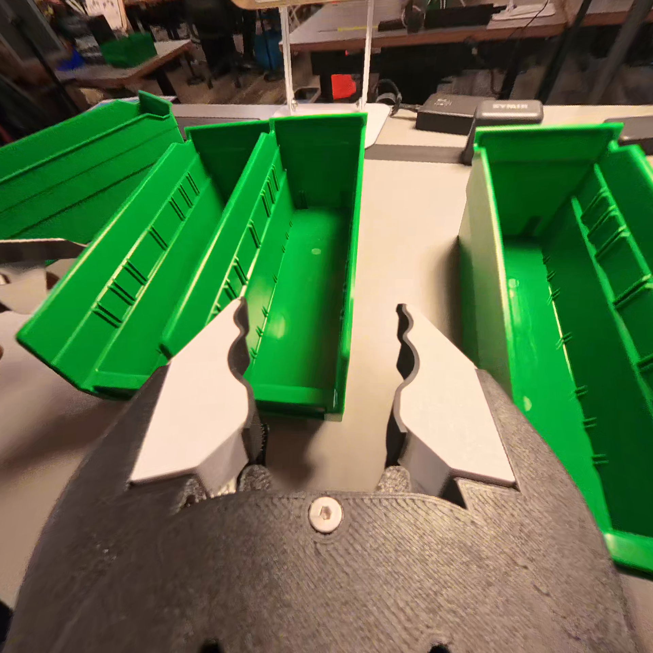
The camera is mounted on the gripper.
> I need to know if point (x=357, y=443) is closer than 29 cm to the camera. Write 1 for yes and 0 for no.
1
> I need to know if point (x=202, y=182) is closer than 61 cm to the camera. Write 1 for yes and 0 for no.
1
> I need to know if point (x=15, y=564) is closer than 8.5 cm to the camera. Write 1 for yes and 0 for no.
0
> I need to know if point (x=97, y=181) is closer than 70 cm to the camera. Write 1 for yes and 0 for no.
1
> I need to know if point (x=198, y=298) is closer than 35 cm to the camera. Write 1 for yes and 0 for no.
1
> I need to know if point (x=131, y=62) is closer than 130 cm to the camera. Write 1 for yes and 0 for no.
0
